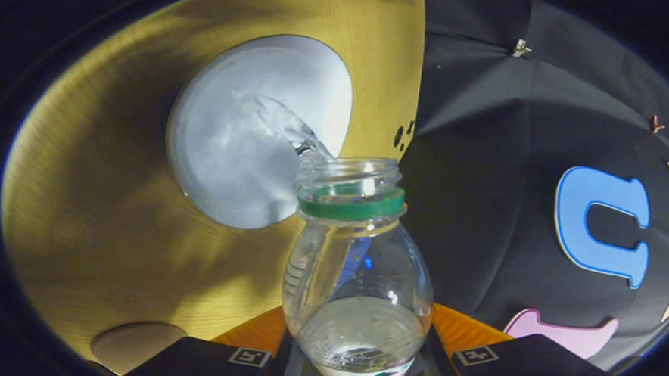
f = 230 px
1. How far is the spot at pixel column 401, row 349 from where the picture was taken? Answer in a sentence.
The spot at pixel column 401, row 349 appears at a camera distance of 7.2 cm.
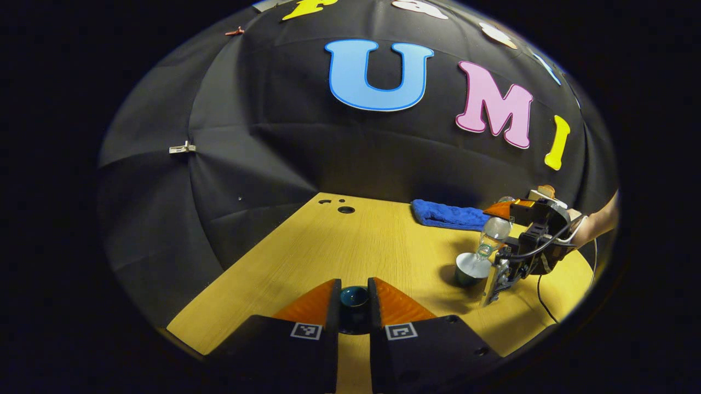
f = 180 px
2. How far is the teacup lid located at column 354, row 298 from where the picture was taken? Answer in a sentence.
The teacup lid located at column 354, row 298 appears at a camera distance of 11.4 cm.
